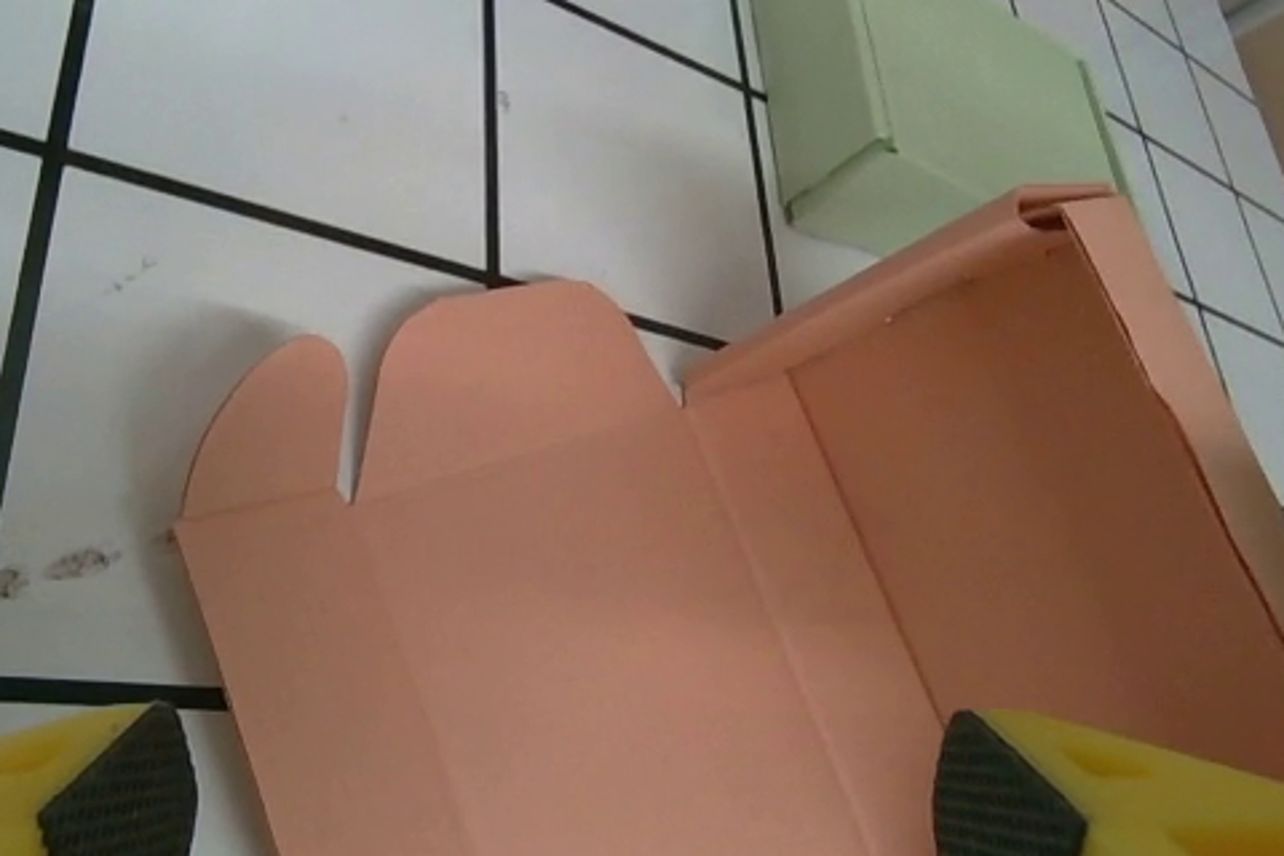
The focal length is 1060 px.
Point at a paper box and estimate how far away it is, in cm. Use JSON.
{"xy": [597, 694], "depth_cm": 22.9}
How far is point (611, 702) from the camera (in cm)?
23.0
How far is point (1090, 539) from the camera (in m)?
0.227
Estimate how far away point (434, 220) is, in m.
0.252
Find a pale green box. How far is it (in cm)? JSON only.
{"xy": [918, 100], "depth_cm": 32.7}
